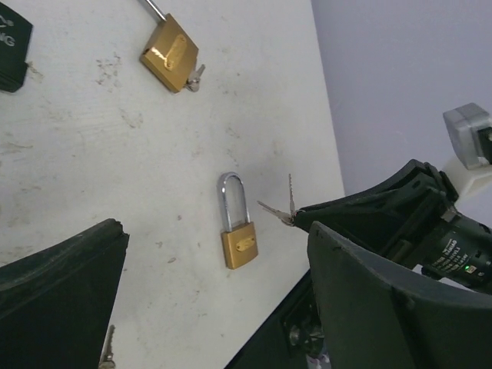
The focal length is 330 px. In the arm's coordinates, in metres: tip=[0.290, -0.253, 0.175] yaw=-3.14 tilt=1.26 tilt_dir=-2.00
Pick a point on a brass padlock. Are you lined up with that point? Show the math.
Brass padlock: at (168, 57)
Spot straight below the gripper: (47, 230)
Offset right in the picture ~ 0.090 m
Offset up in the picture ~ 0.175 m
Picture right, in the arm's axes = (cos(yaw), sin(yaw)) = (cos(-3.14), sin(-3.14)) = (-1.000, -0.002)
Picture up, in the arm's axes = (-sin(yaw), cos(yaw)) = (0.002, -1.000)
Move = offset right * picture right + offset up * picture up = 0.090 * (-1.000, -0.002) + 0.175 * (0.002, -1.000) = (-0.090, -0.175) m
New position = tip + move = (0.290, -0.253) + (-0.090, -0.175) = (0.200, -0.428) m
Length of the move = sqrt((-0.090)**2 + (-0.175)**2) = 0.197 m
Lined up (within 0.02 m)? 0.197 >= 0.02, so no
